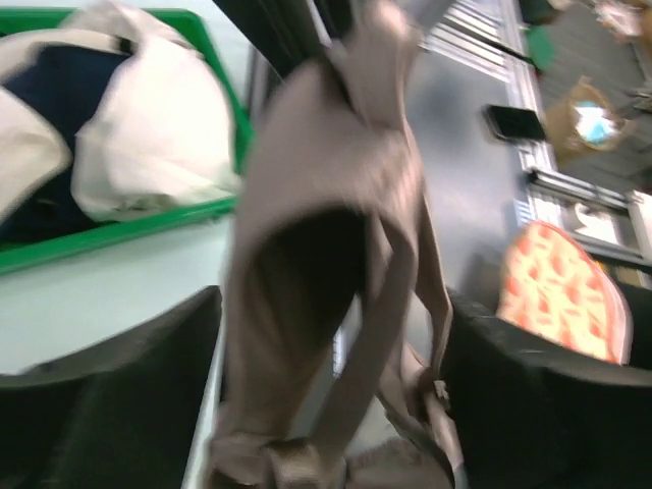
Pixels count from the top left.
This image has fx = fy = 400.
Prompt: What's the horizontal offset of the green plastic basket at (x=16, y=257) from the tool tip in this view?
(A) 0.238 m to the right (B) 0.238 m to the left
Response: B

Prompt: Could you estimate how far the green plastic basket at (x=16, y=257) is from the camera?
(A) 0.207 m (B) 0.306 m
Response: B

